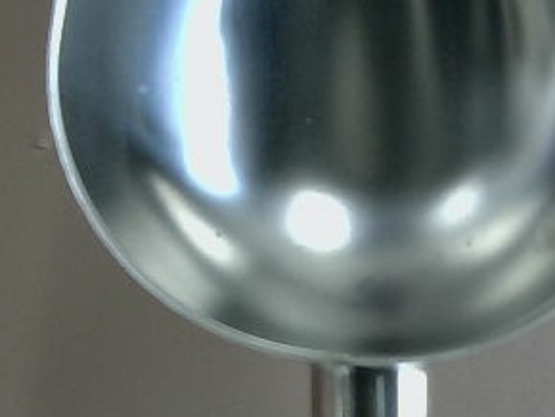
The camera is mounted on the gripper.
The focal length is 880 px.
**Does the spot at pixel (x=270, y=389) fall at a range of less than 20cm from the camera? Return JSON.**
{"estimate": false}

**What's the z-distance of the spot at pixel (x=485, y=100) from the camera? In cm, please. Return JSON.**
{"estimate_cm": 14.4}

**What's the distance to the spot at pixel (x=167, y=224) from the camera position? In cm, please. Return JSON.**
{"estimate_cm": 13.2}

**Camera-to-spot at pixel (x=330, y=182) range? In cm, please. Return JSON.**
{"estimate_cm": 13.8}

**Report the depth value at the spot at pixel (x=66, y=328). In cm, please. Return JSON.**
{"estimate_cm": 32.7}

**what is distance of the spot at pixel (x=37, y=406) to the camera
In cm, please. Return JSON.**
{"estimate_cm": 32.6}

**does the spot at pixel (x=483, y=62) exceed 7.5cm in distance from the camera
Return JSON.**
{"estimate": true}

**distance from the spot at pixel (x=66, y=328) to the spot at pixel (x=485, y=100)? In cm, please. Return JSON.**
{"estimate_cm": 22.4}

